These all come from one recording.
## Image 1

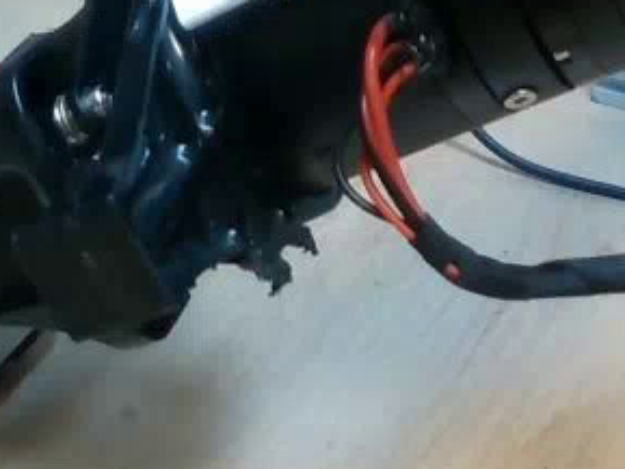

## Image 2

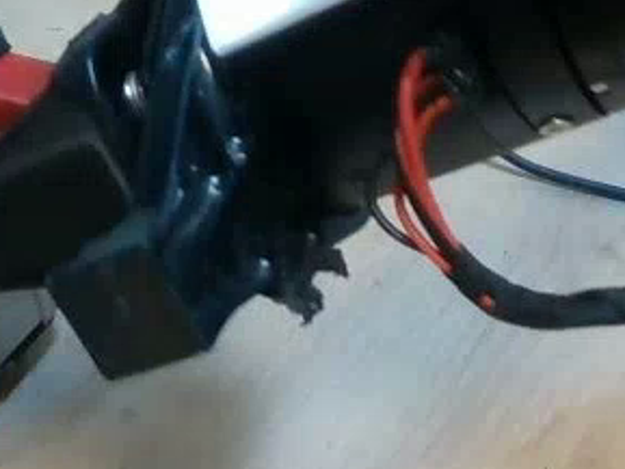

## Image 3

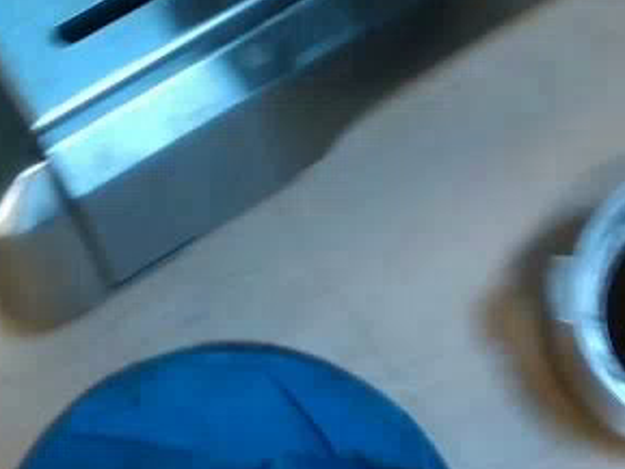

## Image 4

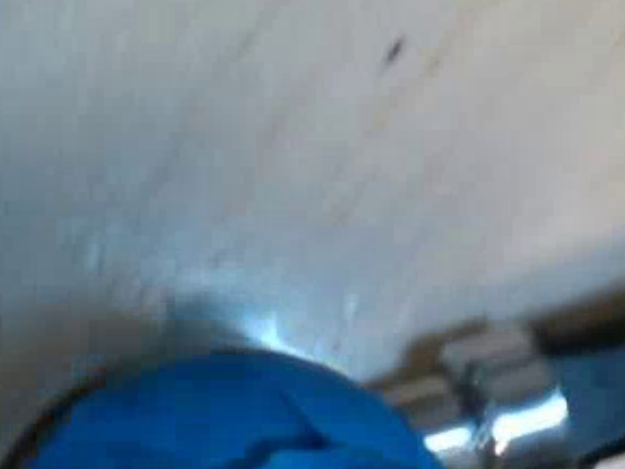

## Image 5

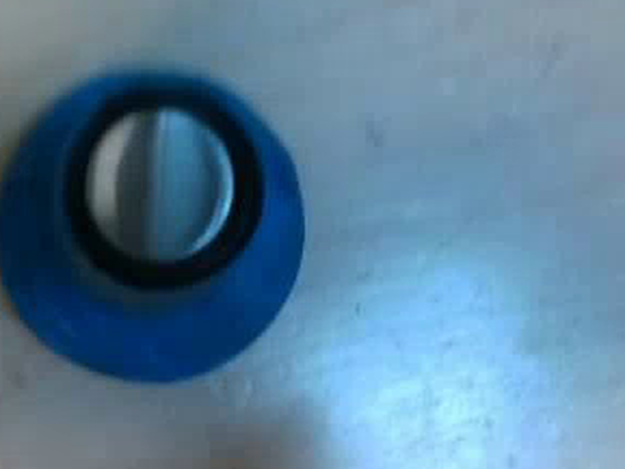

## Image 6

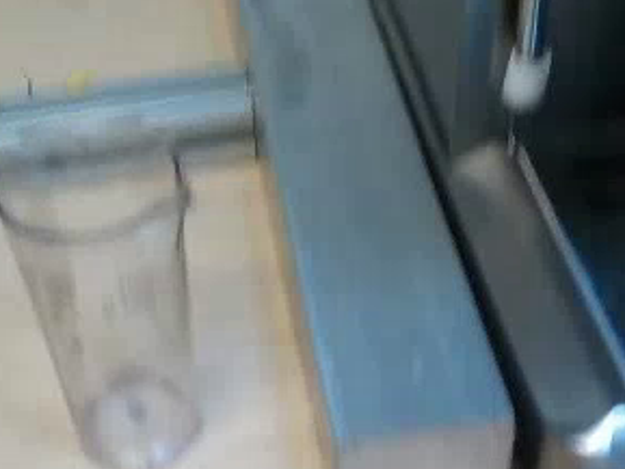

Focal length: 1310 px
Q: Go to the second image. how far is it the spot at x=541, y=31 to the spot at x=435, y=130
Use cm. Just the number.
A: 2.9
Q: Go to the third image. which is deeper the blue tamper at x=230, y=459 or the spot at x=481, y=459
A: spot at x=481, y=459
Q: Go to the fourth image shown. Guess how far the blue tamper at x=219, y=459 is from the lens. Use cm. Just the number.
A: 11.9
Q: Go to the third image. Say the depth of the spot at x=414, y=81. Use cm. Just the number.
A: 31.7
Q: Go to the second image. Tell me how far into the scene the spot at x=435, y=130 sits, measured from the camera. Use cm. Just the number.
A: 24.7
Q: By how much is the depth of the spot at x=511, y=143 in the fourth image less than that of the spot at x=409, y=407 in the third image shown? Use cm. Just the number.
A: 7.6
